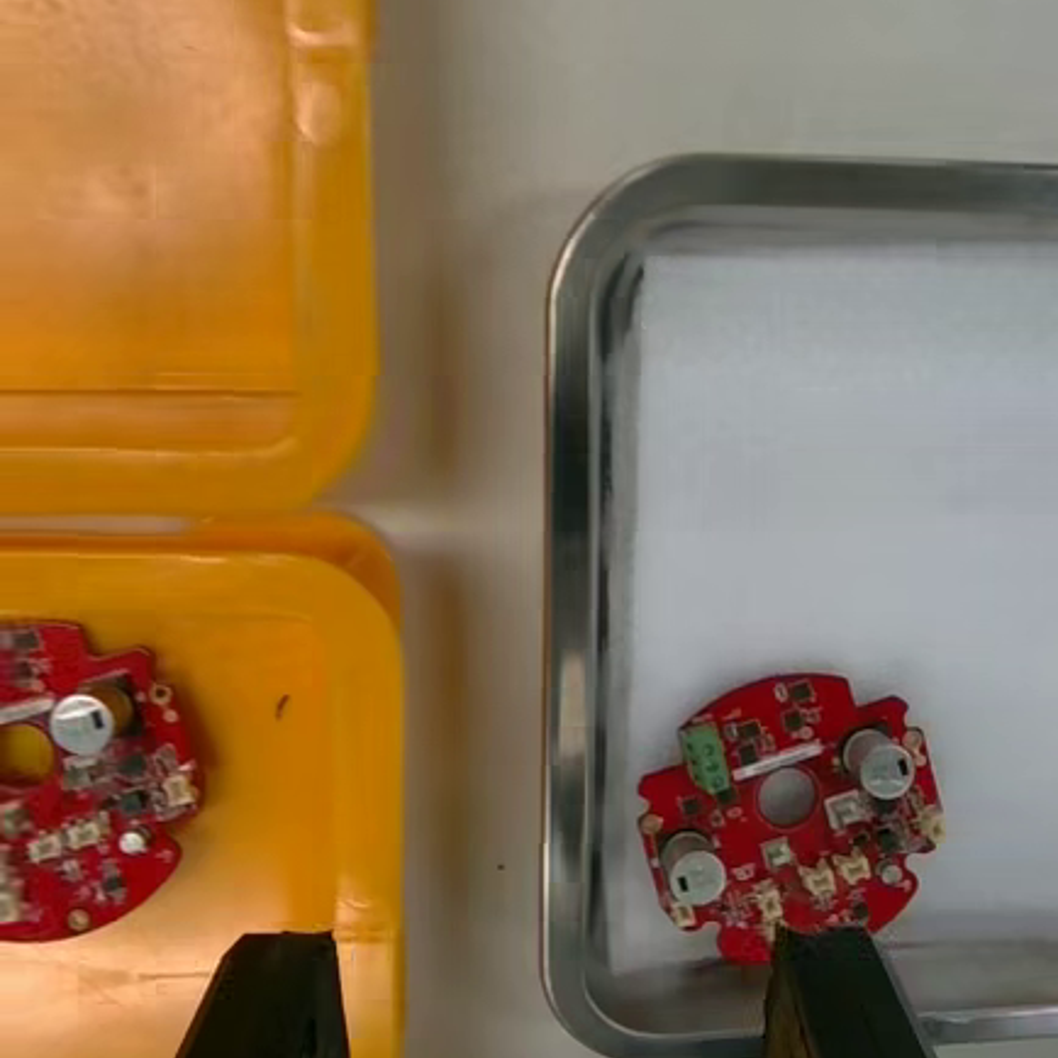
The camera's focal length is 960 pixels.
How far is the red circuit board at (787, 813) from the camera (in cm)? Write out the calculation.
Real size ≈ 9.2 cm
Edge pixels: (646, 853), (932, 774)
Apparent size = √((932 - 646)² + (853 - 774)²) = 297 px
Distance from the camera = focal length × real size / apparent size = 960 × 9.2 / 297 = 29.7 cm
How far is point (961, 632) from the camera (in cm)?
29.2
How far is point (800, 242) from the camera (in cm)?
26.1
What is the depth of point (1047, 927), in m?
0.318
